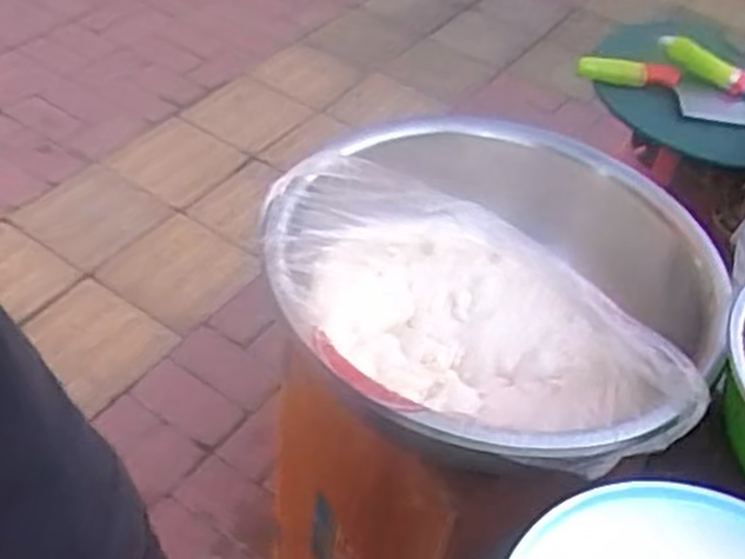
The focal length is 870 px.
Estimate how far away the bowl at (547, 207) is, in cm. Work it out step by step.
Endpoints: (269, 285), (728, 285)
Actual size ≈ 38.5 cm
Size in pixels = 728 − 269 = 459 px
Depth = focal length × actual size ÷ size in pixels = 870 × 38.5 ÷ 459 = 73.0 cm
